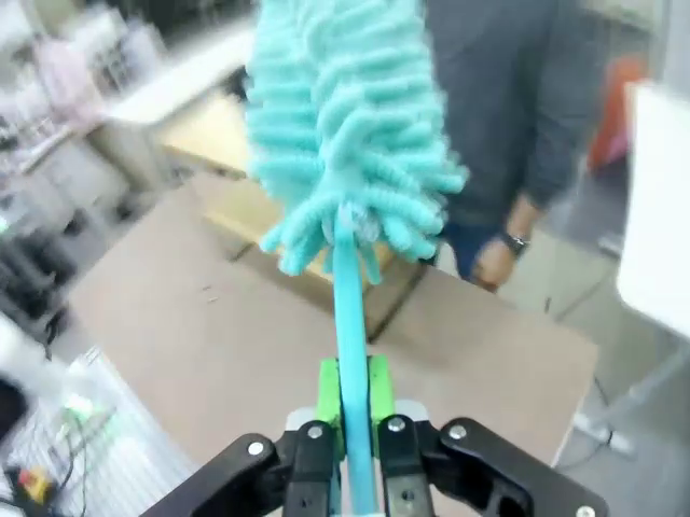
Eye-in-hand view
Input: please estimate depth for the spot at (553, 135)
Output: 18.3 inches
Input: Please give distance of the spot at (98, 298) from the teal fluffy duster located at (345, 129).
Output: 40.7 inches
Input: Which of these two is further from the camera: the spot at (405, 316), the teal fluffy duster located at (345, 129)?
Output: the spot at (405, 316)
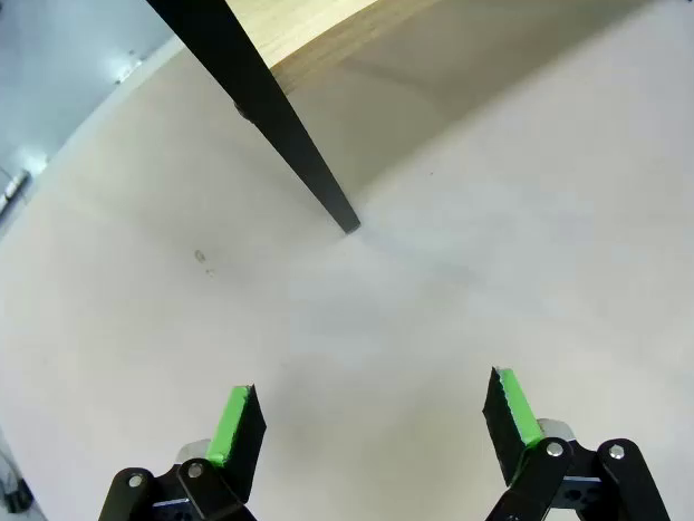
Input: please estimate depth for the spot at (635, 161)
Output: 9.4 inches
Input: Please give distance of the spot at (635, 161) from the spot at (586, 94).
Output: 2.5 inches
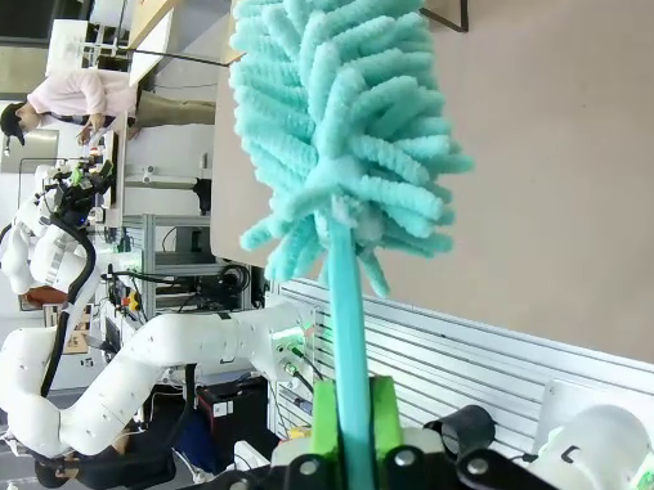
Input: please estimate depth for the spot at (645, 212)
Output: 16.3 inches
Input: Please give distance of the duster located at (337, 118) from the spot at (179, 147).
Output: 121.5 inches
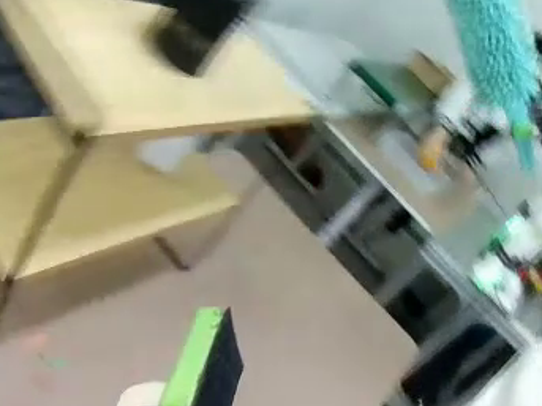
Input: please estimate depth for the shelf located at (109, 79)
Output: 19.3 inches
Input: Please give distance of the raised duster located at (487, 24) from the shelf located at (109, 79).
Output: 18.8 inches
